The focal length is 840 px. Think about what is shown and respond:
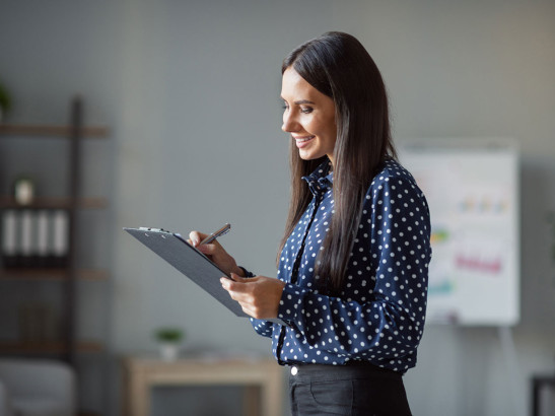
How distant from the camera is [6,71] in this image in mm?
4804

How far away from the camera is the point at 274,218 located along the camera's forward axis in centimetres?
500

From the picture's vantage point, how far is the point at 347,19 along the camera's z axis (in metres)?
5.06

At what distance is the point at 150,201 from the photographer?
16.1 feet

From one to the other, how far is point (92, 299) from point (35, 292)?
33 cm

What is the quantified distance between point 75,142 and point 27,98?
0.45 metres

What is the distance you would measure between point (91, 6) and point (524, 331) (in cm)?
321

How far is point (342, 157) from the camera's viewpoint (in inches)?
57.0

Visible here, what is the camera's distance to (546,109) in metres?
5.17

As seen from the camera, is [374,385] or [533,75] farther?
[533,75]

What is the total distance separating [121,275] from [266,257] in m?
0.85

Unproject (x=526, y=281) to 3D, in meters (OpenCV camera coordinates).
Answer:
(1.50, 0.45, 5.11)

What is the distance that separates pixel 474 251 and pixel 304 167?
10.9 feet

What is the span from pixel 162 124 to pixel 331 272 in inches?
143

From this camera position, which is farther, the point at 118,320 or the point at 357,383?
the point at 118,320

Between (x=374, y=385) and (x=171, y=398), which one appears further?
(x=171, y=398)

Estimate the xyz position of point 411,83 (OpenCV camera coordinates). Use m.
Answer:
(0.81, -0.75, 5.10)

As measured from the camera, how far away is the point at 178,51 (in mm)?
4960

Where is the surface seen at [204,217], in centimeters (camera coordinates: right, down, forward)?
(-43, 6, 494)

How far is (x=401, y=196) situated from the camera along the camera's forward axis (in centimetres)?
139

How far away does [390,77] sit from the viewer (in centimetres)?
509
